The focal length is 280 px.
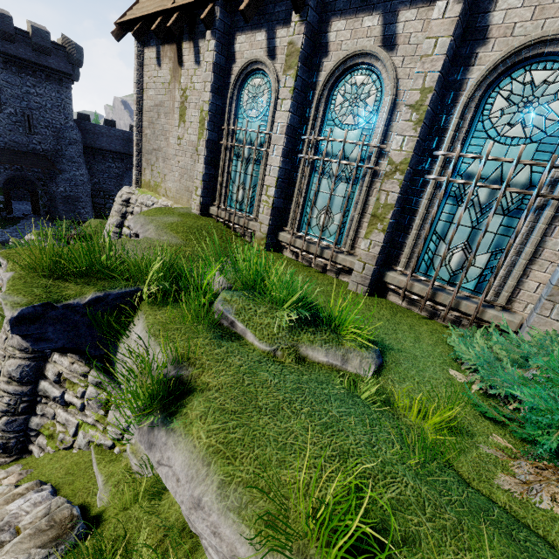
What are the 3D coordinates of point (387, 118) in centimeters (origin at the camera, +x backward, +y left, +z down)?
(-548, -212, -316)

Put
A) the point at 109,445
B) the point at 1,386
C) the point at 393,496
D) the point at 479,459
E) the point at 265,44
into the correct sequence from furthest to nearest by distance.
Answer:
the point at 265,44 → the point at 1,386 → the point at 109,445 → the point at 479,459 → the point at 393,496

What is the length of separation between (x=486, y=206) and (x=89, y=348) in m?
6.76

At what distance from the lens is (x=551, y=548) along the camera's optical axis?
7.35 feet

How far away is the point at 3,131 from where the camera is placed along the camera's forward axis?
26.0 meters

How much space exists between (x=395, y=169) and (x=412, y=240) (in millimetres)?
1414

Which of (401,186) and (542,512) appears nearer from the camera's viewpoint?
(542,512)

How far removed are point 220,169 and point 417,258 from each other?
6289 millimetres

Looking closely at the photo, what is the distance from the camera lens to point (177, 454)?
2521mm

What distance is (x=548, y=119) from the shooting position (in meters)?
4.25

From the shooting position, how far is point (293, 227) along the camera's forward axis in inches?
280

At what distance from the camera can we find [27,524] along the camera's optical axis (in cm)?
346

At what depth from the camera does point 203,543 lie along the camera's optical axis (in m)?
2.55

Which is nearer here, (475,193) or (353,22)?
(475,193)

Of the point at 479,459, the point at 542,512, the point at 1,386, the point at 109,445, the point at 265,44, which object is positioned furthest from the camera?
the point at 265,44

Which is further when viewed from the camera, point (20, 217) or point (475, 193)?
point (20, 217)

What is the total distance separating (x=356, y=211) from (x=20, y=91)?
3611 cm

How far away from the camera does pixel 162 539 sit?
3.23m

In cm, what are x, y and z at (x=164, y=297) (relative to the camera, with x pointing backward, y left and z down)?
(-430, 177, 28)

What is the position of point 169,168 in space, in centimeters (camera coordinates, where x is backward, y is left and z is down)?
(-1051, 412, -419)

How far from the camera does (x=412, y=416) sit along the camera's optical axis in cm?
336

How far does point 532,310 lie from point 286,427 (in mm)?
4576

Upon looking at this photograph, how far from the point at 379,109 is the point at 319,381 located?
5.47 metres
